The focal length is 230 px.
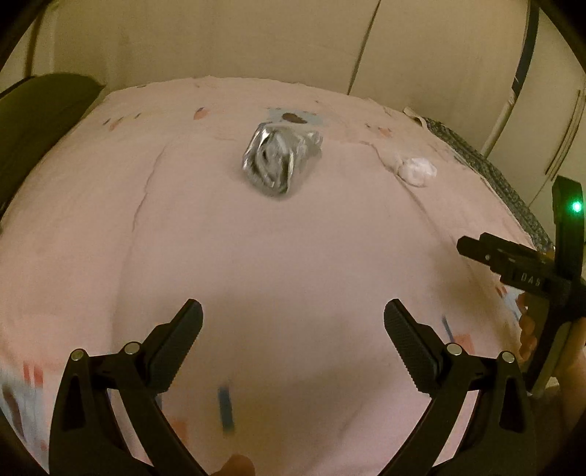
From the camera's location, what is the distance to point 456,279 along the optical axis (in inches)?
7.87

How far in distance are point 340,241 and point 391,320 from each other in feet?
0.375

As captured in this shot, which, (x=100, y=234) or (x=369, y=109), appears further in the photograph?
(x=369, y=109)

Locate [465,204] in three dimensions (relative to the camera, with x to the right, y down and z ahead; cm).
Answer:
(33.3, -6.7, 33.7)

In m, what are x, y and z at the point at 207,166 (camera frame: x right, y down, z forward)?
(-0.099, -0.085, 0.242)

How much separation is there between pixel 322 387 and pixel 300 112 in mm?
481

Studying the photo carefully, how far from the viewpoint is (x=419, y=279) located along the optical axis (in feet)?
0.625

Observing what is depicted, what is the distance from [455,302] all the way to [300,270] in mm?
165

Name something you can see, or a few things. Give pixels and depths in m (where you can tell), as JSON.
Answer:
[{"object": "dark chair", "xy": [40, 121]}, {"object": "crumpled silver foil wrapper", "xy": [281, 161], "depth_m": 0.203}, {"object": "patterned dark blanket", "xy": [494, 171]}, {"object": "crumpled white tissue", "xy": [418, 171], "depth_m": 0.298}, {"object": "bed", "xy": [256, 256], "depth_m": 0.175}]

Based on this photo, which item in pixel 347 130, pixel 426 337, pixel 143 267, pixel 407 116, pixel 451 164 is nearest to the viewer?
pixel 426 337

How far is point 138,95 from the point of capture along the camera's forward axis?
1.380 ft

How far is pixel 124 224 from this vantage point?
16.5 cm

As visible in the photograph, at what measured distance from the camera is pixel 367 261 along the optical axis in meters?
0.194

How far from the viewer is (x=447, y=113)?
33.72 inches

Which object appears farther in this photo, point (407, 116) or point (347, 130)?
point (407, 116)

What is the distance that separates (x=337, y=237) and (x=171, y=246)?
0.479ft

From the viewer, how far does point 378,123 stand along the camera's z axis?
530mm

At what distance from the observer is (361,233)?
21.7 centimetres
